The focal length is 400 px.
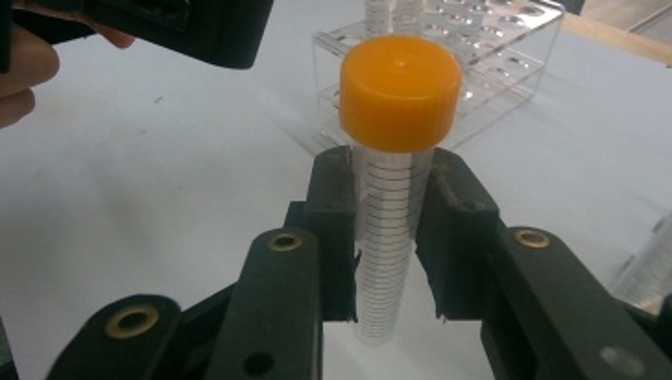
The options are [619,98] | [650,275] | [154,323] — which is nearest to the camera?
[154,323]

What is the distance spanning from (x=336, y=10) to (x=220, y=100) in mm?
199

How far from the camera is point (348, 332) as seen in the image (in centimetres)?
18.4

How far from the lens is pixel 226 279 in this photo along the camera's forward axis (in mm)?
206

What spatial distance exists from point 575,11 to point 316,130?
197.8cm

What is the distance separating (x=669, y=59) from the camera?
1.272 ft

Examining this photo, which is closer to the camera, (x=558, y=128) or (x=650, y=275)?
(x=650, y=275)

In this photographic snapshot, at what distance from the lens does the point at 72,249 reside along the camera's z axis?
8.72 inches

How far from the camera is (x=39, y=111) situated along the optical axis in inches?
12.26

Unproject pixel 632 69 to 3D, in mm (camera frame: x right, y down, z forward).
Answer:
(262, -107, 338)

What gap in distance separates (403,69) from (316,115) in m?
0.245

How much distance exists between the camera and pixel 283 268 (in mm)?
67

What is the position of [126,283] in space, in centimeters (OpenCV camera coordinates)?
(-10.5, 4.7, 20.6)

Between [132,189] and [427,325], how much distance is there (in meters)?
0.192

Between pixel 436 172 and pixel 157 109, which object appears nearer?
pixel 436 172

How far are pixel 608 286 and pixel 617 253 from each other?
25 mm

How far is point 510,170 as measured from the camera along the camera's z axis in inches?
10.02

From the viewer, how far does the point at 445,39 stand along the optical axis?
0.778 feet

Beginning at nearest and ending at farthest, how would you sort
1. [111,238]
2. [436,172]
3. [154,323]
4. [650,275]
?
[154,323] < [436,172] < [650,275] < [111,238]

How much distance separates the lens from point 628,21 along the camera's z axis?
202.7 cm

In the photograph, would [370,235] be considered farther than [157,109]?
No

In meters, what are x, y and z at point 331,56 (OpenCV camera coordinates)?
(-0.003, -0.084, 0.251)
